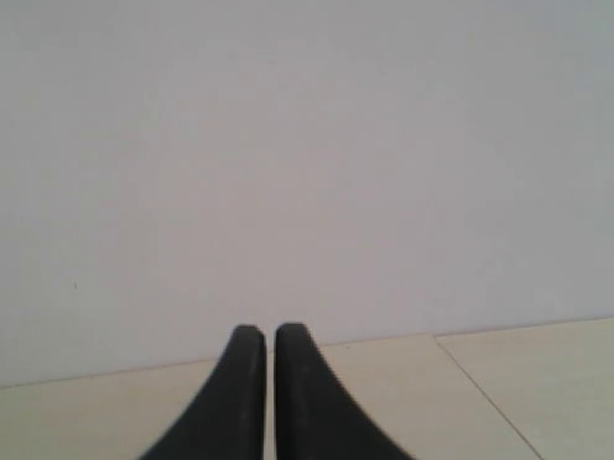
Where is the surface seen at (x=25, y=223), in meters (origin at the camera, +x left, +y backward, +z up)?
(0.236, -0.504, 0.006)

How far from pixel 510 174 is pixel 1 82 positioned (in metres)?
0.477

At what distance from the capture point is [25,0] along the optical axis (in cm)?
43.3

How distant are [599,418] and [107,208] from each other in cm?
49.2

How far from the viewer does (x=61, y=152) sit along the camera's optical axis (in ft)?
1.599

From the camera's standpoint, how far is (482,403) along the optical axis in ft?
2.013

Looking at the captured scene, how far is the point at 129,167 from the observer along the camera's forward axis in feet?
1.675

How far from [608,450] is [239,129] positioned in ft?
1.400

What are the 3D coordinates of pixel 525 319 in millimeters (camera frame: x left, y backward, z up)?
(-251, -728, -103)

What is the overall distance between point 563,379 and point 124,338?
17.50 inches

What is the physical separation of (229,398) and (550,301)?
2.302ft

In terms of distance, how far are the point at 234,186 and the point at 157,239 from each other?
0.085m

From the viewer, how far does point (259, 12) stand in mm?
488

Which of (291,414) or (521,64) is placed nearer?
(291,414)

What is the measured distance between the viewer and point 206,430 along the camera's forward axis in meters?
0.080

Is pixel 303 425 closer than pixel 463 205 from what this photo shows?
Yes

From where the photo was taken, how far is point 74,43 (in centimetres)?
45.5

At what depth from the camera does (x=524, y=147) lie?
0.622 meters

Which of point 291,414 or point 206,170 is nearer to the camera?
point 291,414

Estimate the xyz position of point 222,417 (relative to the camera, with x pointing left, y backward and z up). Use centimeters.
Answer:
(1.2, -8.4, -2.5)

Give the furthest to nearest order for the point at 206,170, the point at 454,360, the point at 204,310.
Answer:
1. the point at 454,360
2. the point at 204,310
3. the point at 206,170

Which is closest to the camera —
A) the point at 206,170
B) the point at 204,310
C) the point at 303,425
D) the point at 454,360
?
the point at 303,425

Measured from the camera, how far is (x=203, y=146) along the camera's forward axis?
52.3 cm
